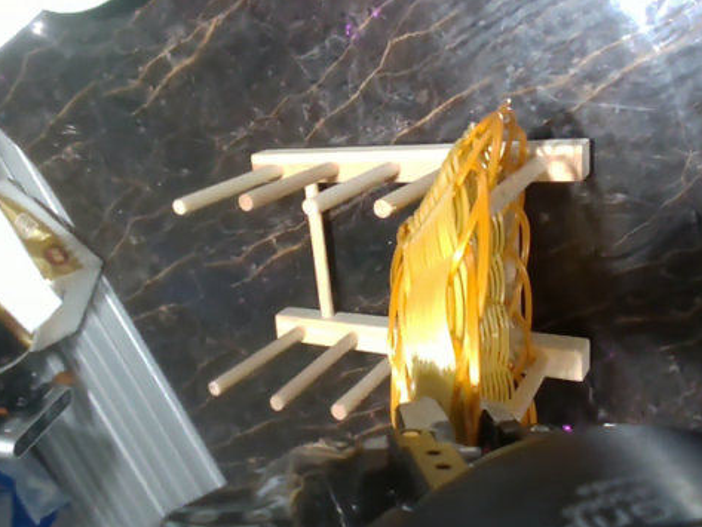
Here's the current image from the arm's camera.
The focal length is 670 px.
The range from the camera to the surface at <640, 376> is 40.3 centimetres.
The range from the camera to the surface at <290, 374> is 51.6 centimetres.
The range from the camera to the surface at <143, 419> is 60.7 centimetres.
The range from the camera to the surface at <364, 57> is 41.0 centimetres.
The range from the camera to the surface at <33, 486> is 67.2 centimetres.
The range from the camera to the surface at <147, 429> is 60.9 centimetres.
